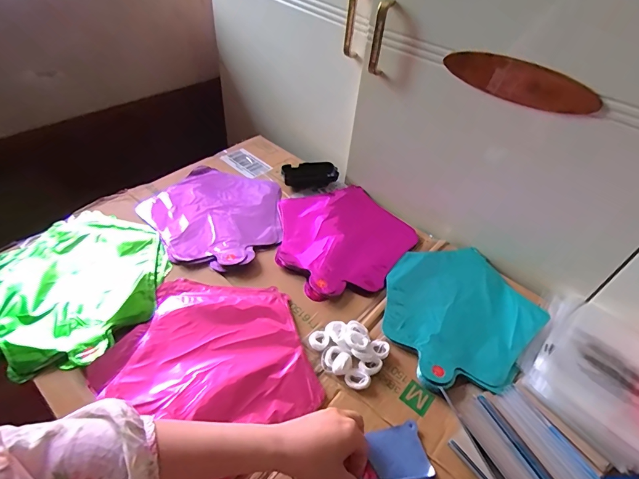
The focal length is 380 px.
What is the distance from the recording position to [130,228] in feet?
2.02

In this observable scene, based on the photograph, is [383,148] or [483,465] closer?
[483,465]

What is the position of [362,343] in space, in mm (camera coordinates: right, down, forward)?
(54, 132, 477)

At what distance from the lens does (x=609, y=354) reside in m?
0.51

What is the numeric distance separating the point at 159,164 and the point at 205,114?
0.666ft

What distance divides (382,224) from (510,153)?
0.793 ft

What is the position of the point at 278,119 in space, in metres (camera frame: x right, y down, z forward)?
(-0.137, -0.399, 1.247)

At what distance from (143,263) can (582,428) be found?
0.61 m

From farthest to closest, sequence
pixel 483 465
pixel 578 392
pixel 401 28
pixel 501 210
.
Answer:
pixel 501 210, pixel 401 28, pixel 578 392, pixel 483 465

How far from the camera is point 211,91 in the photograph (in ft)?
3.63

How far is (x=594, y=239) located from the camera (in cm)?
62.1

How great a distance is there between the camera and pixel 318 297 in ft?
1.84

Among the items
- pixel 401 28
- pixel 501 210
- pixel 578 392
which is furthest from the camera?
pixel 501 210

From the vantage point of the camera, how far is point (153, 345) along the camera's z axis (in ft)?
1.55

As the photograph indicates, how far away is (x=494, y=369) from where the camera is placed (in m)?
0.49

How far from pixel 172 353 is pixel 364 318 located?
0.26m

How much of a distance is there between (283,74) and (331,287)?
2.811ft

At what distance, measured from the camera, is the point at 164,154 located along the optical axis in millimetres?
1094

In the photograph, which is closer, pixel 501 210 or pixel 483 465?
pixel 483 465

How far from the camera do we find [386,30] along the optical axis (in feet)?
1.83

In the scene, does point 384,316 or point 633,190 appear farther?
point 633,190

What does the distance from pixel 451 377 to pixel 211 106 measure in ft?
3.27

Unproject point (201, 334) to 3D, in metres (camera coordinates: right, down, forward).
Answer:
(-0.155, 0.124, 0.492)
